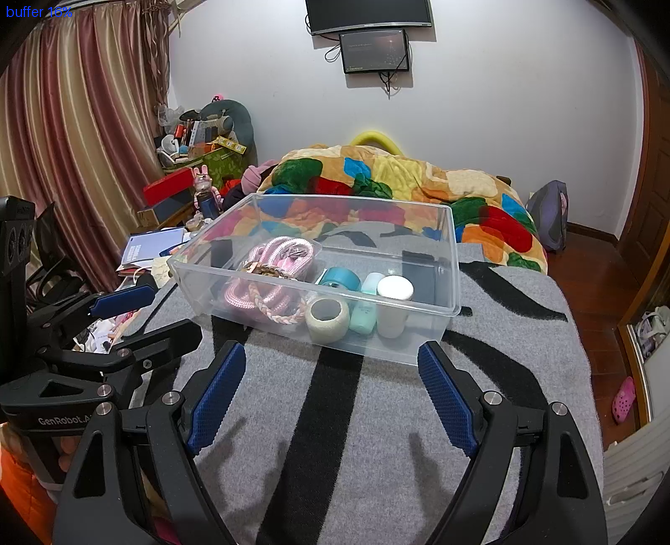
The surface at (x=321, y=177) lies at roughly 0.737 m from the camera.
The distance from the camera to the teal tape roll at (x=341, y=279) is 0.234 m.
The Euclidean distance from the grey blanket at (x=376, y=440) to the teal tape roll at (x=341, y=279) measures 0.140 m.
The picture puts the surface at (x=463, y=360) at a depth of 0.190 m.
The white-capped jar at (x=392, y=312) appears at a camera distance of 0.163 m.
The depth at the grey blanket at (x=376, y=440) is 0.151 m.
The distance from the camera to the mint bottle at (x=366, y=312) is 0.171 m.
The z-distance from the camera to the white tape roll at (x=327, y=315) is 0.187 m.
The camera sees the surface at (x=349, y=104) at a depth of 1.383 m.
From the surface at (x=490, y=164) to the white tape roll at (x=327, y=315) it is 1.748 m.
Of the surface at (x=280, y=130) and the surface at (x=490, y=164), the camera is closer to the surface at (x=490, y=164).
